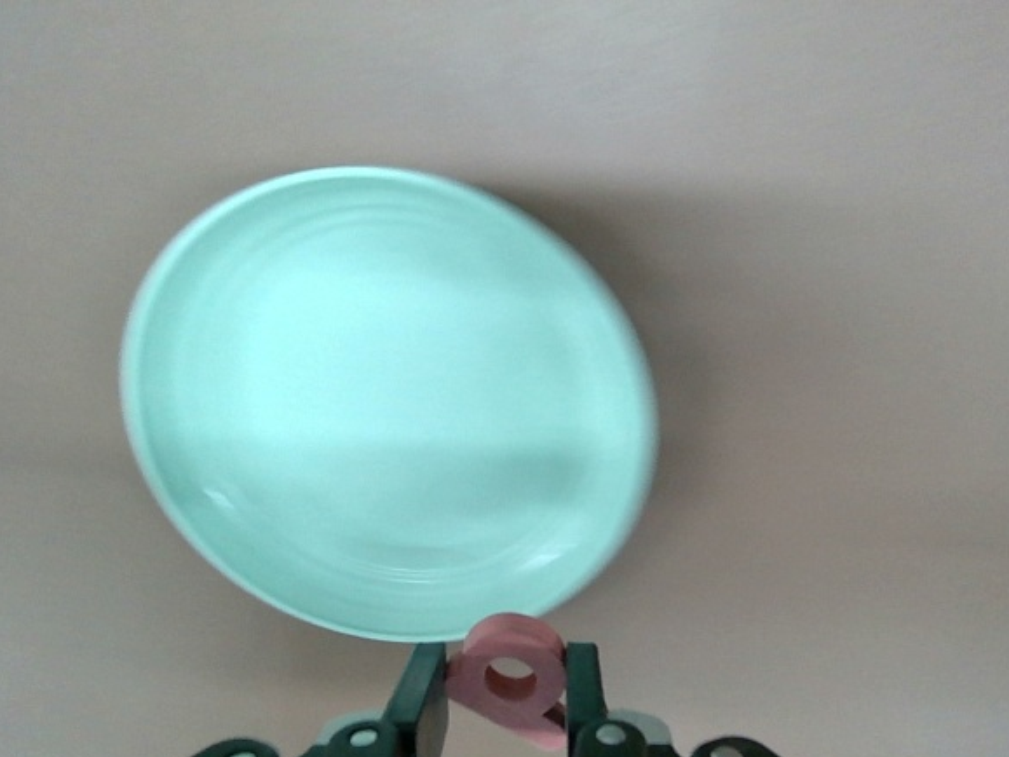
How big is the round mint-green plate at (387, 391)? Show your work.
Actual size ~ 19.8 cm
Edge pixels: (124, 338), (650, 469)
Apparent size = sqrt((650 - 124)**2 + (469 - 338)**2) = 542 px
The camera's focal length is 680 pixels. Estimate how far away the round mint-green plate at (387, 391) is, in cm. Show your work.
Distance from the camera = focal length * actual size / apparent size = 680 * 19.8 / 542 = 24.8 cm
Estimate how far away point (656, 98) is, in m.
0.228
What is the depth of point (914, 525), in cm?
29.7
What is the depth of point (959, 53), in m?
0.220
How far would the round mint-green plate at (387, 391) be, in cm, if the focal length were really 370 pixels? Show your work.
Distance from the camera = focal length * actual size / apparent size = 370 * 19.8 / 542 = 13.5 cm
